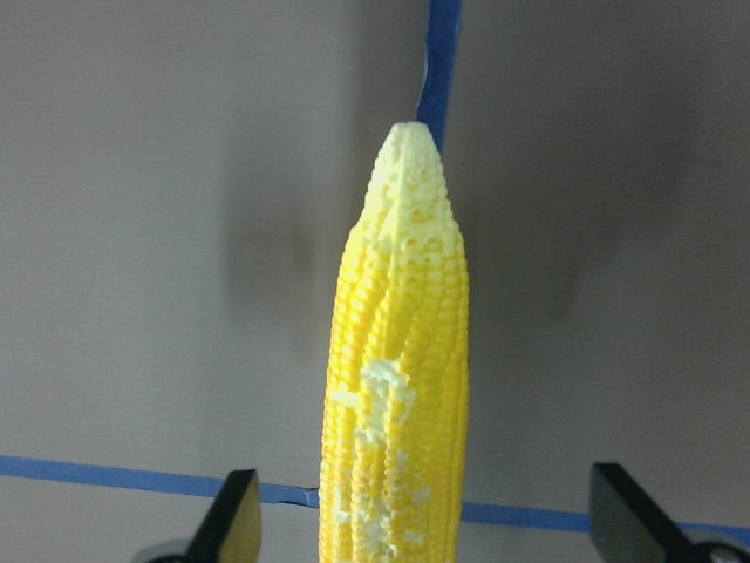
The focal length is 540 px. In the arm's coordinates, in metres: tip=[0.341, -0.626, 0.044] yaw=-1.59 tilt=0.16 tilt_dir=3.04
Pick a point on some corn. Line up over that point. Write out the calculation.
Corn: pixel (396, 387)
Going straight down, the gripper lands at: (418, 456)
Offset right in the image: about -0.006 m
Offset up in the image: about 0.024 m
Image right, in the arm's axes = (cos(yaw), sin(yaw)) = (cos(-1.59), sin(-1.59)) = (-0.019, -1.000)
Image up, in the arm's axes = (-sin(yaw), cos(yaw)) = (1.000, -0.019)
Move = offset right * image right + offset up * image up = -0.006 * (-0.019, -1.000) + 0.024 * (1.000, -0.019) = (0.024, 0.006) m
Target = tip + move = (0.341, -0.626) + (0.024, 0.006) = (0.365, -0.620) m
Length of the move = sqrt(0.024^2 + 0.006^2) = 0.025 m
Lined up before moving (within 0.02 m)? 0.025 >= 0.02, so no
